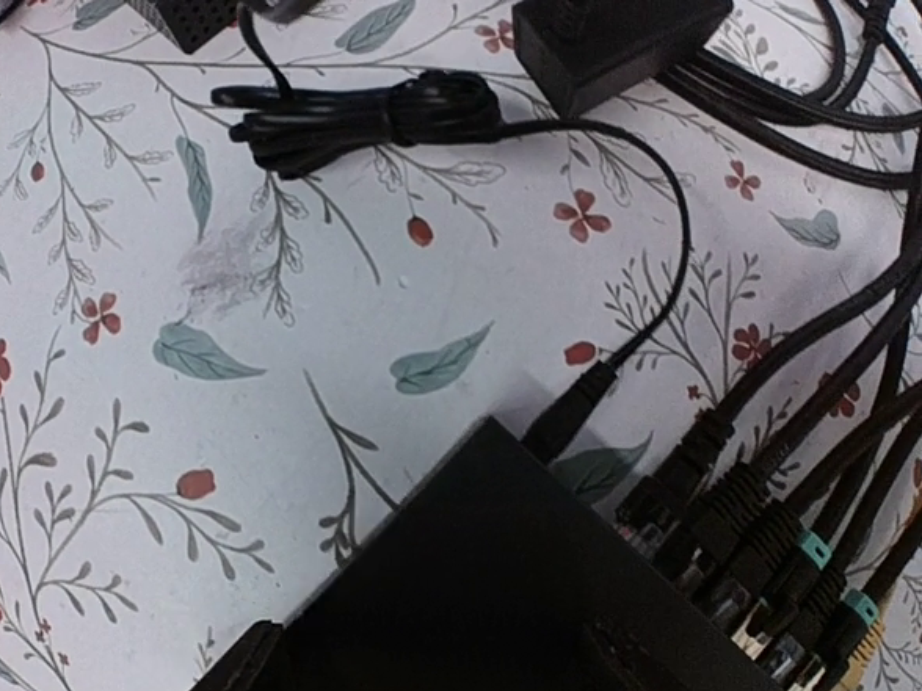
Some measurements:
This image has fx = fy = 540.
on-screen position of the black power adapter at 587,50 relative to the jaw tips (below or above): above
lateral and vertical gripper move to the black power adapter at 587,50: right 3.3 cm, then up 10.9 cm
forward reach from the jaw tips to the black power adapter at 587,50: 5.6 cm
